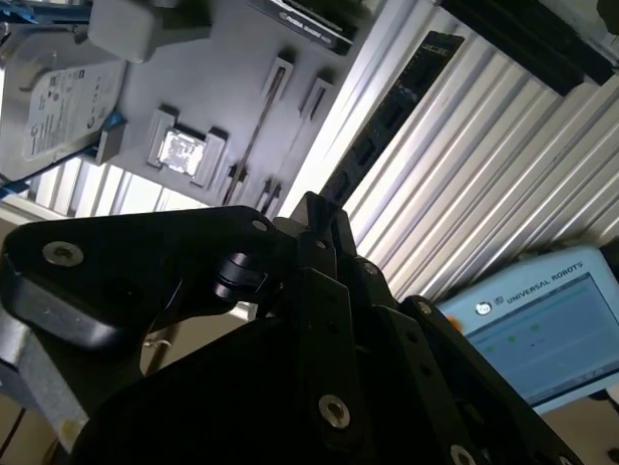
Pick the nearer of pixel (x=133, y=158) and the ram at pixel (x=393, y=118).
The ram at pixel (x=393, y=118).
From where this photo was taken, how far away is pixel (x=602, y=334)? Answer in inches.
17.3 inches.
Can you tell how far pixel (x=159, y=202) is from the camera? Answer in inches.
15.6 inches.
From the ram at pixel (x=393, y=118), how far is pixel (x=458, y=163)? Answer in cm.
26.6 centimetres.
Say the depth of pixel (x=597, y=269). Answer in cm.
39.6 centimetres.
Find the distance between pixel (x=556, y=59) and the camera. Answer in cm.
19.9 centimetres.
